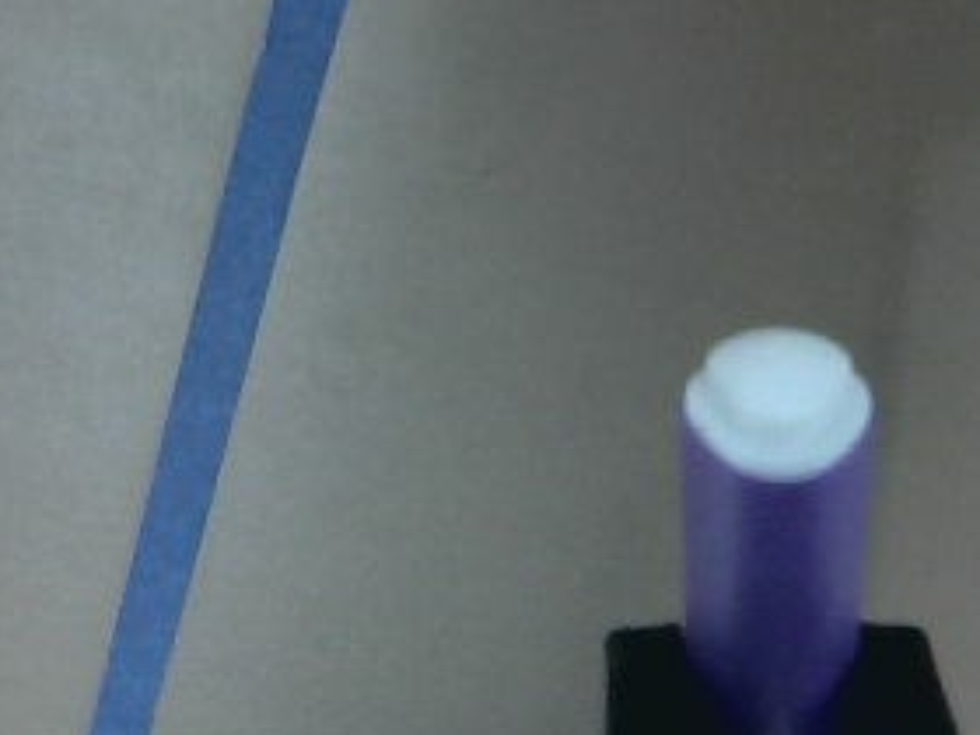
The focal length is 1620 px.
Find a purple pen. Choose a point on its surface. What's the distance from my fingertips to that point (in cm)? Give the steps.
Where the fingertips would meet: pixel (765, 728), depth ≈ 16.0 cm
Purple pen: pixel (775, 404), depth ≈ 13.1 cm
Forward = object depth - fingertip depth = 13.1 - 16.0 = -2.9 cm
Right of the fingertips ≈ -0.2 cm
Down from the fingertips ≈ -3.7 cm
Straight-line distance = √(forward² + right² + down²) = √((-2.9)² + (-0.2)² + (-3.7)²) = 4.7 cm
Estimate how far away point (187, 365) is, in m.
0.254
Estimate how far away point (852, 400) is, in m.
0.131
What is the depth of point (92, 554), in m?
0.266
